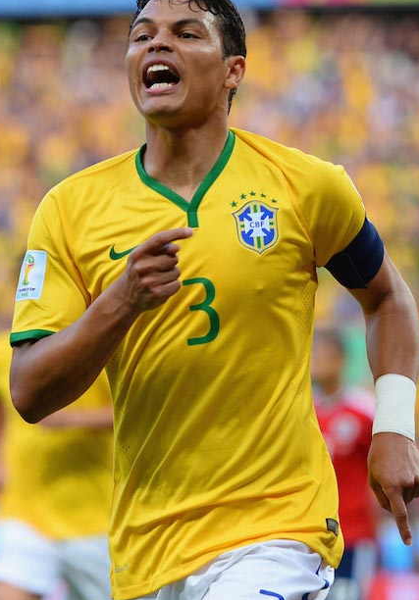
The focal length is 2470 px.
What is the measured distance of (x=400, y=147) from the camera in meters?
32.8

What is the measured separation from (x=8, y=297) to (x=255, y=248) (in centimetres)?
2277

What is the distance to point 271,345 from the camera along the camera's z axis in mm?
6426

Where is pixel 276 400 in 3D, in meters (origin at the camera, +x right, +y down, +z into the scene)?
(0.17, 0.26, 6.41)

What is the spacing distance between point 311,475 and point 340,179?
2.63 ft

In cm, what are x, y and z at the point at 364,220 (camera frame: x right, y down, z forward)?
(43, -22, 680)

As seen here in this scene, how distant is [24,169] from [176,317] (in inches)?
1112

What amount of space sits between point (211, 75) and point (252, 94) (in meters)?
28.8

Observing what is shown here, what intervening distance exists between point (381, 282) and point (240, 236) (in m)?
0.64

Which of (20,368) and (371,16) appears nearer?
(20,368)

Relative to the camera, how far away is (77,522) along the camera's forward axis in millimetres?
11671

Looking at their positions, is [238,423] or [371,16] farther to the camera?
[371,16]

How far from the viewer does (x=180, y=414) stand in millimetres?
6408

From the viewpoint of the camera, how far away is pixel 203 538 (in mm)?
6261

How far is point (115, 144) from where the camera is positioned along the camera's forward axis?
34677mm

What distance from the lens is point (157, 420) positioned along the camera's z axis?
6.45 meters

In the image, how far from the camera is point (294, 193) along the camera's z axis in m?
6.56

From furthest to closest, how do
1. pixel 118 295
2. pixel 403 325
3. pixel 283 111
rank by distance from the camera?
pixel 283 111, pixel 403 325, pixel 118 295

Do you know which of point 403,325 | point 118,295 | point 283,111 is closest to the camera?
point 118,295

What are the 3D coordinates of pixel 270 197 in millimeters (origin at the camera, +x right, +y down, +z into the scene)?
(161, -271, 6526)

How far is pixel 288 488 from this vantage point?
20.9ft

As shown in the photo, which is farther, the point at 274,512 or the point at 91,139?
the point at 91,139

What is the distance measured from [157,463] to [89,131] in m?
29.0
